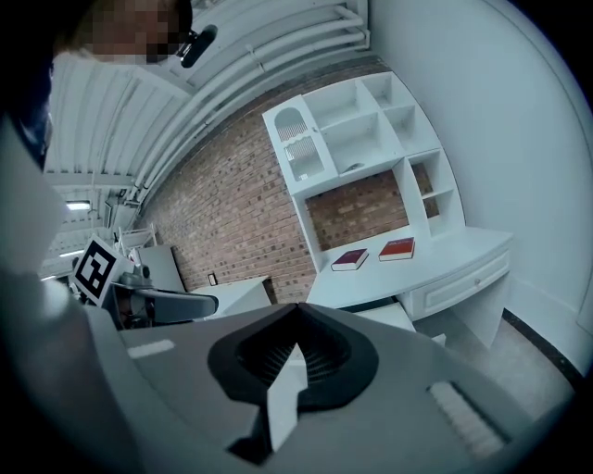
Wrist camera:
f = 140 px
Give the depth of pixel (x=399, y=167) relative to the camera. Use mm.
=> The camera is 710 millimetres from pixel (x=399, y=167).
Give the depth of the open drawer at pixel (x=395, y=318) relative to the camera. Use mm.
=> The camera is 419 millimetres from the open drawer at pixel (x=395, y=318).
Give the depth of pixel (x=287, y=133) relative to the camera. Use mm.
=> The camera is 766 millimetres from pixel (x=287, y=133).
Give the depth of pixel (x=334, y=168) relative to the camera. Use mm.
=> The camera is 722 millimetres from pixel (x=334, y=168).
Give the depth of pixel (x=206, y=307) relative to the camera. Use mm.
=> The camera is 142 millimetres from pixel (x=206, y=307).
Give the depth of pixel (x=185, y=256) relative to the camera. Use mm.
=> The camera is 1689 millimetres from pixel (x=185, y=256).
